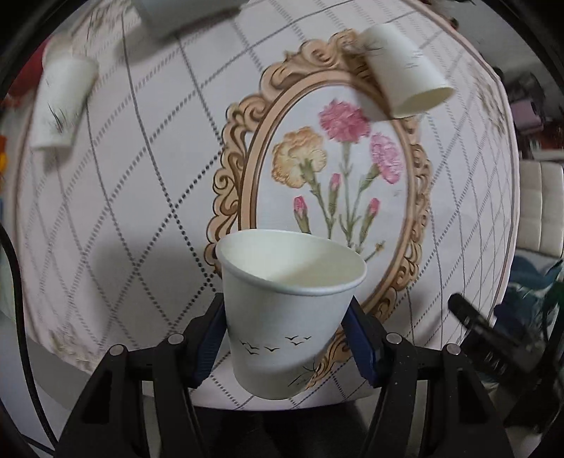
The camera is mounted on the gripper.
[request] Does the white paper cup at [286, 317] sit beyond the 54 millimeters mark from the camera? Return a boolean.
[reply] True
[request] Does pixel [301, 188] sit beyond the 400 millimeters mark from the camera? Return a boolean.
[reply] False
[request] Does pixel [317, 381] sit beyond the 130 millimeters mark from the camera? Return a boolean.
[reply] True
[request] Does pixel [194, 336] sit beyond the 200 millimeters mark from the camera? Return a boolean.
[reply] False
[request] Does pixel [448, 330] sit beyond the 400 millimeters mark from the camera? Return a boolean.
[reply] False
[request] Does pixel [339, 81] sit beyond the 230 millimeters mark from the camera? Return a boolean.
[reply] False
